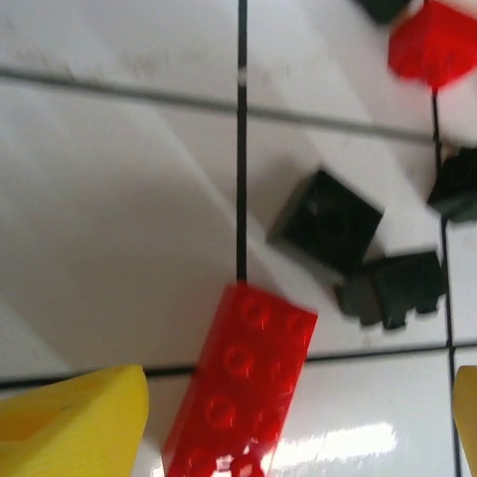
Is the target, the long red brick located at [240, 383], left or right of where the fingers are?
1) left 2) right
1

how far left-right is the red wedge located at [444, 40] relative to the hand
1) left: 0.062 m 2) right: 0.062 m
2

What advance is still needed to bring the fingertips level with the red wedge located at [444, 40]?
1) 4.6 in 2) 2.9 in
1

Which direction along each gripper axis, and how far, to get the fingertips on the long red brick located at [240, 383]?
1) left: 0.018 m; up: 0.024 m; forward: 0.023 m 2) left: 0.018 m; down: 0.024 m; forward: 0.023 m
2

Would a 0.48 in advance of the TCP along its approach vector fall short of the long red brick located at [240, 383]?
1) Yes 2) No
1

